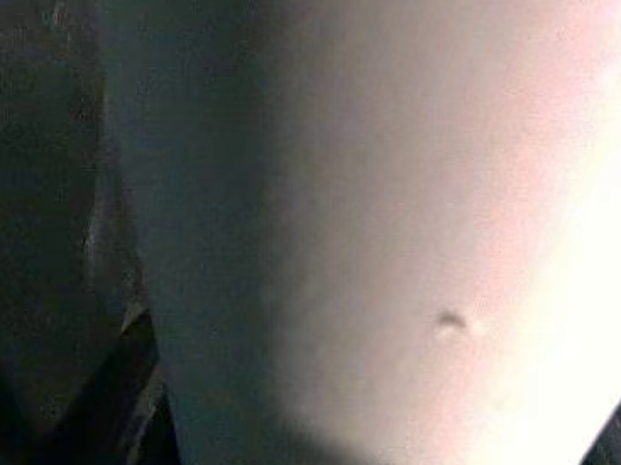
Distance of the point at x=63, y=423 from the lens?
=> 2.6 in.
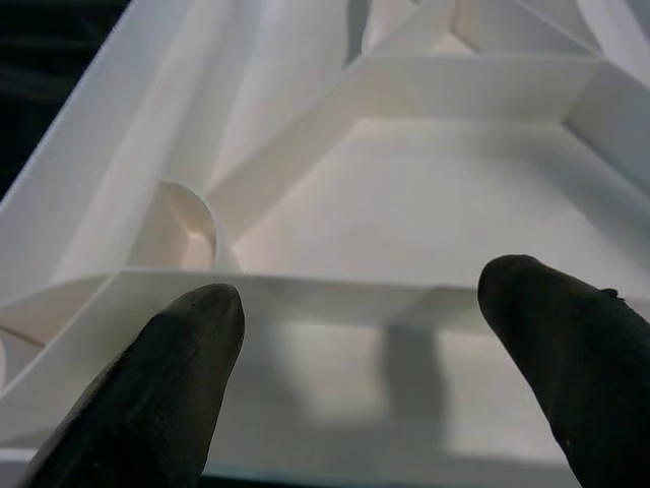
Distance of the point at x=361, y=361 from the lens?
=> 5.3 in.
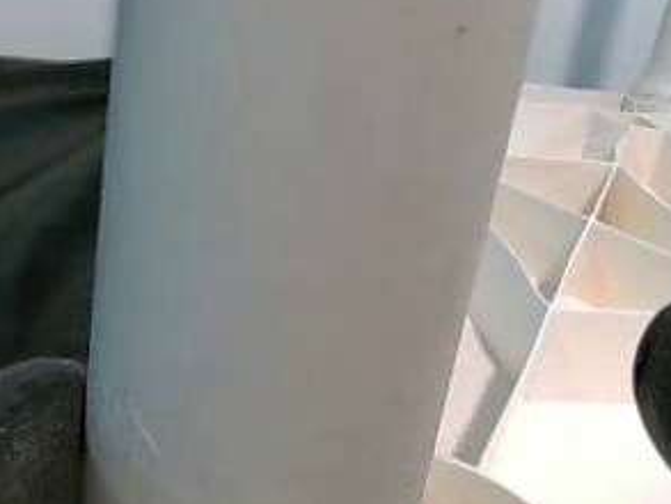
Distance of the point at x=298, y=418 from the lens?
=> 3.0 in.
